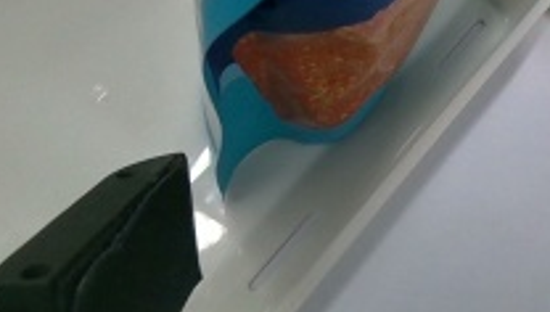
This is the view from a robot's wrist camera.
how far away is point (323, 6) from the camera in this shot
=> 4.6 in.
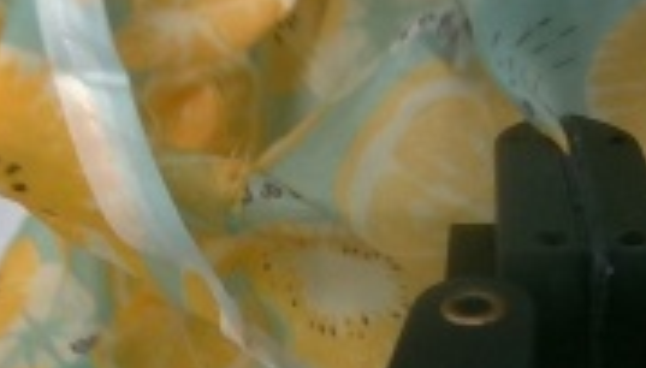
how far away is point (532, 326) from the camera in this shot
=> 2.7 in.
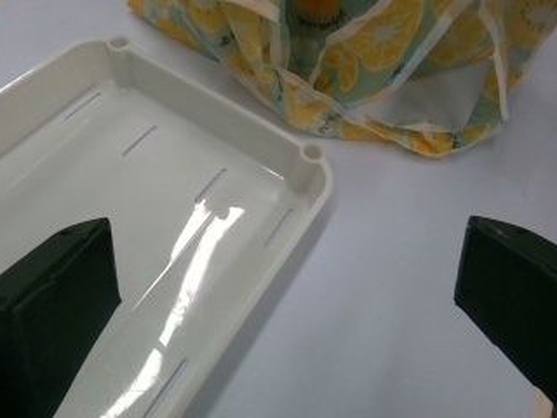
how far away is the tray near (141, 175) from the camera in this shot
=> 10.0 in.
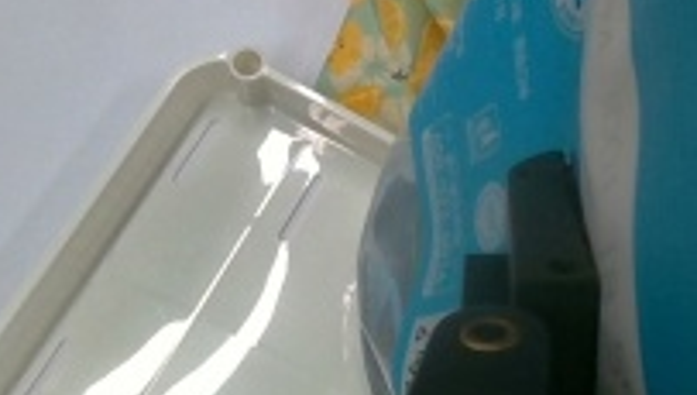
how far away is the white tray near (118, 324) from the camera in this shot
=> 14.1 in.
